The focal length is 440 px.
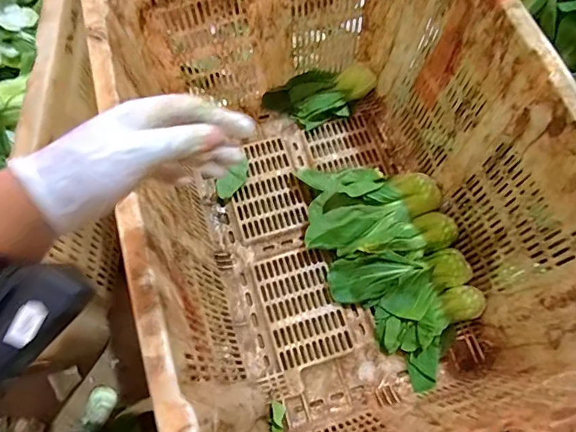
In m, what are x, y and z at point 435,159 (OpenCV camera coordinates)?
(0.251, -0.097, 0.745)

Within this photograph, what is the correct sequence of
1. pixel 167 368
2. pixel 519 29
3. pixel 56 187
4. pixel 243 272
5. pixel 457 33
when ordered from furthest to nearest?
pixel 243 272 → pixel 457 33 → pixel 519 29 → pixel 167 368 → pixel 56 187

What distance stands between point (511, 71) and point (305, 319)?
0.464 m

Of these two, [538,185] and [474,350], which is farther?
[474,350]

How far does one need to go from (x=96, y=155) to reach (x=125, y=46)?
1.274 ft

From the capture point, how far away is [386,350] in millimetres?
696

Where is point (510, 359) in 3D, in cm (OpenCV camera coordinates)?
(32.2, 20.7, 63.1)

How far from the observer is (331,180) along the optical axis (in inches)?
30.36

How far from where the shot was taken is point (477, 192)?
65.9 cm

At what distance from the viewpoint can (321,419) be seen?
67.1cm

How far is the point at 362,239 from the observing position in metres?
0.721

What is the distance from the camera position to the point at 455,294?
688 mm

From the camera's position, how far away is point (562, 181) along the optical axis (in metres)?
0.484

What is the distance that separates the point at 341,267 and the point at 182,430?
1.362 feet

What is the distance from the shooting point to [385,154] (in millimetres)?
832

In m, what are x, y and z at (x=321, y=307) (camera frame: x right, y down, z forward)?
(0.055, 0.152, 0.731)

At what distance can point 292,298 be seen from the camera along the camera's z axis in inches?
29.10

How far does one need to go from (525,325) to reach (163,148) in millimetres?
565

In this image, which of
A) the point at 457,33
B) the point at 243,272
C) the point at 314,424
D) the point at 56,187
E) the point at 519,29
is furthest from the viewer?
the point at 243,272

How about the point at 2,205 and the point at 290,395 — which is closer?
the point at 2,205

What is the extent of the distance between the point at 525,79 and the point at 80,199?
19.11 inches

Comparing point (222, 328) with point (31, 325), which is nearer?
point (31, 325)

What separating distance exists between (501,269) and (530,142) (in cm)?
21.5
